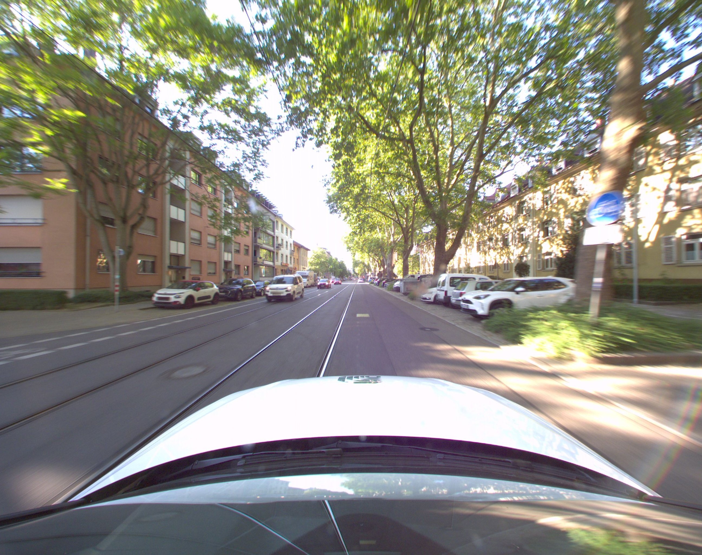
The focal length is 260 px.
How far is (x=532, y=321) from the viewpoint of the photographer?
19.0 ft

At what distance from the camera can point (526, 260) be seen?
27563mm

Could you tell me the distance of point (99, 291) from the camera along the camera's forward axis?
1442cm

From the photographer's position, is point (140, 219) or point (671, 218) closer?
point (671, 218)

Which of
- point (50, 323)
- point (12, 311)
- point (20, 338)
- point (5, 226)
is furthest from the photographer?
point (5, 226)

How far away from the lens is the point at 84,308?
12367 mm

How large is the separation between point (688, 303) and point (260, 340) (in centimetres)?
1843

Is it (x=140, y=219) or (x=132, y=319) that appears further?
(x=140, y=219)

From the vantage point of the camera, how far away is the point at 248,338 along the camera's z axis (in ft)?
21.8

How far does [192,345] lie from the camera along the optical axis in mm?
5960

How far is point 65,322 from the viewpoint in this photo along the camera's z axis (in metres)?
9.38

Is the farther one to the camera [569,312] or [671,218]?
[671,218]

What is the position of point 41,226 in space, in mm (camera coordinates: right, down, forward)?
(-17478, -2680, 14590)

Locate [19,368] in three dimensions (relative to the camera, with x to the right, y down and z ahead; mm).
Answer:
(-5842, 1588, 4560)

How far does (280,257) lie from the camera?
54.0 meters

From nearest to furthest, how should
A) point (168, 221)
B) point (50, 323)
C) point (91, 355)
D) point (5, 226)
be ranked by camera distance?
point (91, 355) < point (50, 323) < point (5, 226) < point (168, 221)

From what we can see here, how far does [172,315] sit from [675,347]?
15.7 metres

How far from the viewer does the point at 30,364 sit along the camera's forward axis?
474 centimetres

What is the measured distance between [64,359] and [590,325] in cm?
1004

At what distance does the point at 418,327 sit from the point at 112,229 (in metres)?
20.0

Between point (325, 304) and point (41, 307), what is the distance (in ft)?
42.6

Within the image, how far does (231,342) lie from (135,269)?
58.0 feet

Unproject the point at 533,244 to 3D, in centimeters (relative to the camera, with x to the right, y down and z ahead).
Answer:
(1760, -311, 2606)
